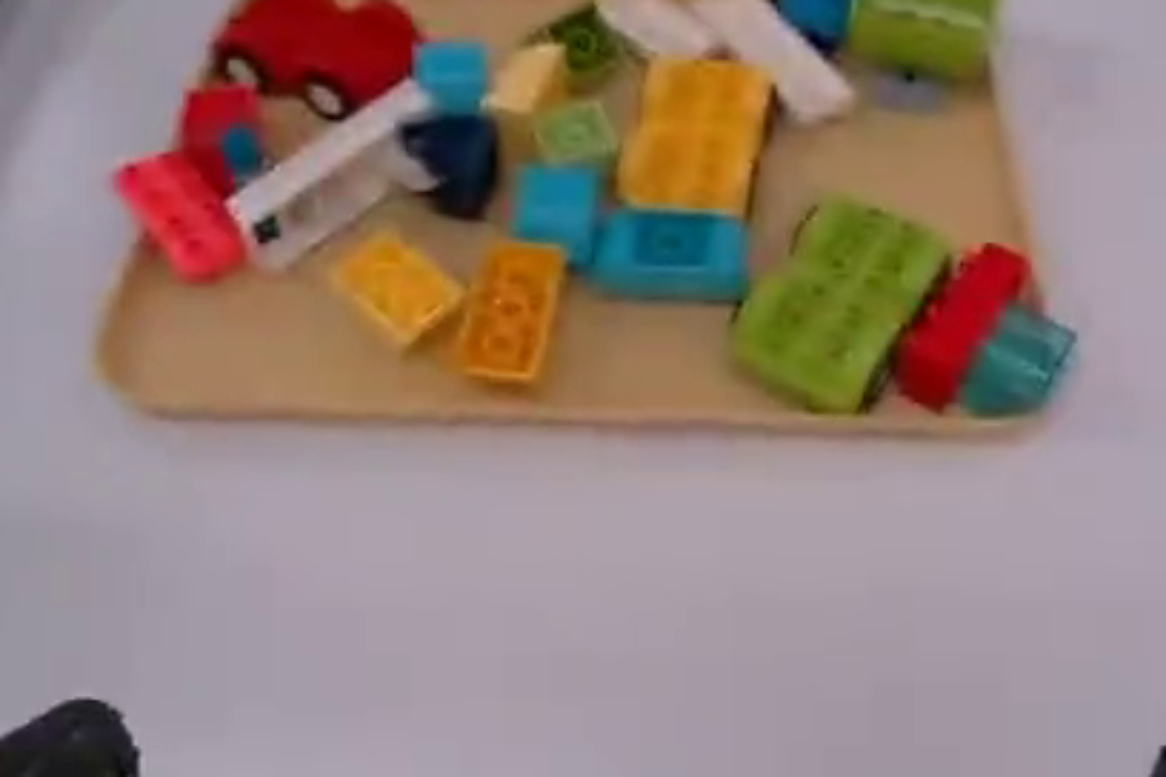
- Confirm or deny: the small yellow-orange brick at 398,287 is wider than 2 inches. Yes or no?
- no
- From where this photo was taken, how far away is the white brick at 335,178? No need to be exact.
- around 19 inches
- Is the small yellow-orange brick at 398,287 nearer the camera than the red car, or is it the reverse?
- the small yellow-orange brick
